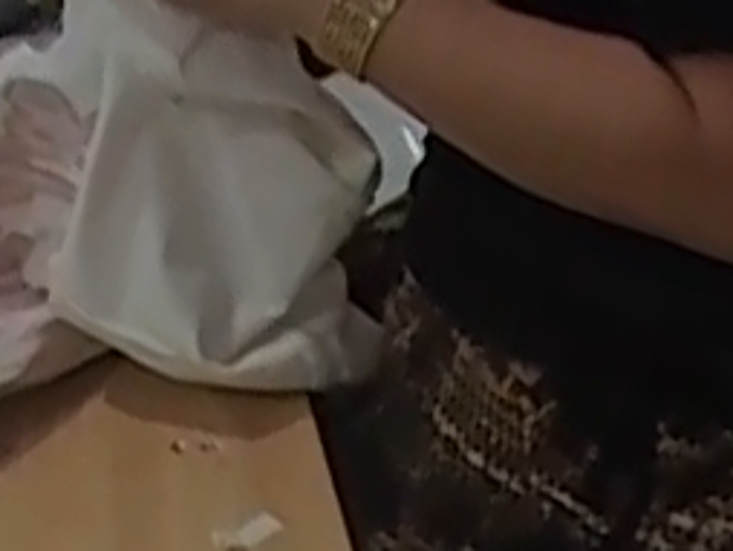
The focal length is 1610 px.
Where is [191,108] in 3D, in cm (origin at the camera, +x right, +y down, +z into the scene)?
(-7.9, -7.6, 72.6)

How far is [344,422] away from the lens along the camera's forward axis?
788 millimetres

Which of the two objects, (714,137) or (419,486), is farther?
(419,486)

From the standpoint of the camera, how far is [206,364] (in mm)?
748

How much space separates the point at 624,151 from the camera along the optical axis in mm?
626

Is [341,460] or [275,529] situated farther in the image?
[341,460]

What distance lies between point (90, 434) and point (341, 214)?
6.27 inches

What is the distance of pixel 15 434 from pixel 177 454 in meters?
0.079

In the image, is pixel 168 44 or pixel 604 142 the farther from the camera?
pixel 168 44

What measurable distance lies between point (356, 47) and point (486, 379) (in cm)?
18.6

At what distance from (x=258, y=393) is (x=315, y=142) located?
0.420 feet

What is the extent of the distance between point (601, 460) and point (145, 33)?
279 mm

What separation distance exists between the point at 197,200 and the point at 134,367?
0.090 metres

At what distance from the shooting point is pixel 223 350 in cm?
76.7

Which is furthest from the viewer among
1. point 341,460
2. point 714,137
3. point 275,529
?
point 341,460

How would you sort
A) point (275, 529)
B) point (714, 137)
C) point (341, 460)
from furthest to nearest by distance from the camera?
point (341, 460) → point (275, 529) → point (714, 137)

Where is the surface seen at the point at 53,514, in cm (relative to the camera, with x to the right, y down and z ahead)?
(-13.8, 10.6, 70.8)

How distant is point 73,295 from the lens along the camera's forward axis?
745mm

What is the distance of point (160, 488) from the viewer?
729 mm

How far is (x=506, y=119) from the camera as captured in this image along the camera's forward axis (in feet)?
2.125

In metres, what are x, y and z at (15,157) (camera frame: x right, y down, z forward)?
(-0.174, -0.059, 0.792)

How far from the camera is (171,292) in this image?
0.740 m

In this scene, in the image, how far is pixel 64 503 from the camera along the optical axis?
28.26 inches
